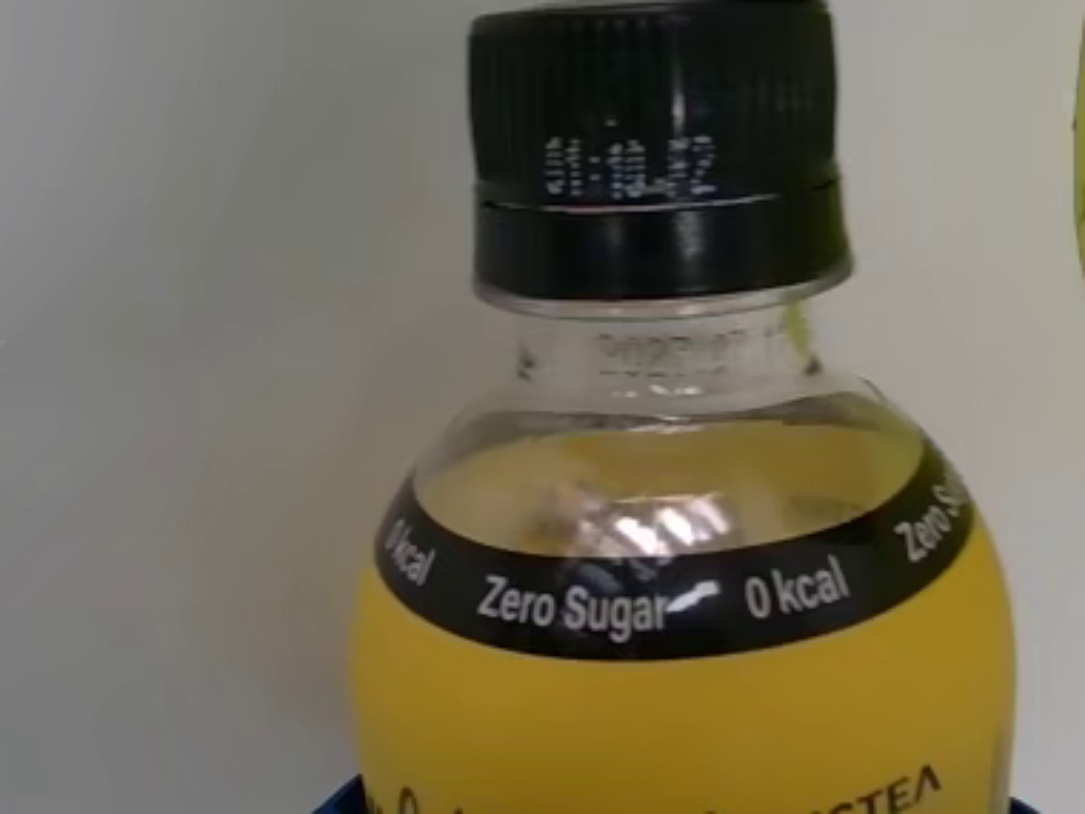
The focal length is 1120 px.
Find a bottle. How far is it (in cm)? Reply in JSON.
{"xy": [686, 732], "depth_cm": 9.2}
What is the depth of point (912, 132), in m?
0.179
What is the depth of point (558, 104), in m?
0.091
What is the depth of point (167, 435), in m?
0.121
